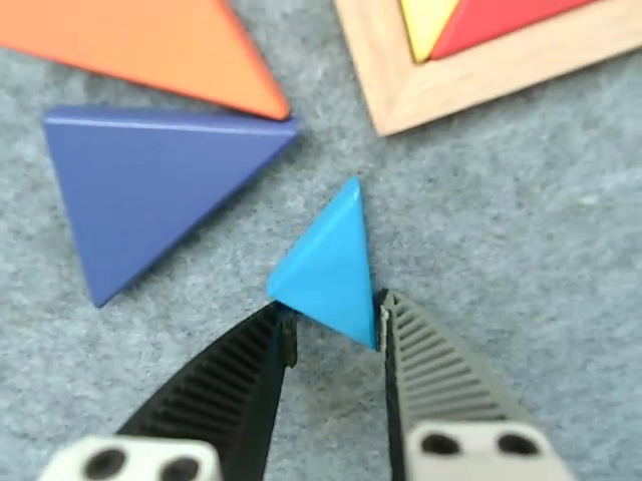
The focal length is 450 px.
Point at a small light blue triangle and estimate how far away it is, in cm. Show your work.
Pixel: (327, 265)
Endpoints: (272, 272), (368, 262)
Span in pixels = √((368 − 272)² + (272 − 262)²) = 97 px
Real span ≈ 2.4 cm
Distance from the camera = focal length × real span / span in pixels = 450 × 2.4 / 97 = 11.1 cm
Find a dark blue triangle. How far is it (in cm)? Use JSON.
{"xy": [140, 189], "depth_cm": 9.1}
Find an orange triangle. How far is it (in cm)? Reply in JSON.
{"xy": [150, 46], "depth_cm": 7.7}
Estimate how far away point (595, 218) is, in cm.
10.6
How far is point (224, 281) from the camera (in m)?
0.12
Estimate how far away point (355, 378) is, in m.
0.14
